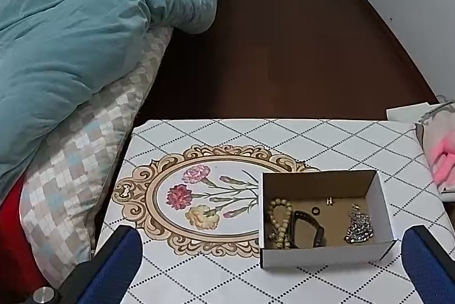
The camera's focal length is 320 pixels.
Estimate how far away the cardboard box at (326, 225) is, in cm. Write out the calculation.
Real size ≈ 13.8 cm
Opposite edges: (324, 170), (328, 266)
Apparent size = √((328 - 324)² + (266 - 170)²) = 96 px
Distance from the camera = focal length · real size / apparent size = 320 · 13.8 / 96 = 46.0 cm
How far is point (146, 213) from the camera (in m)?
0.473
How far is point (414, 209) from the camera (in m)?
0.485
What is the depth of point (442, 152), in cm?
90.7
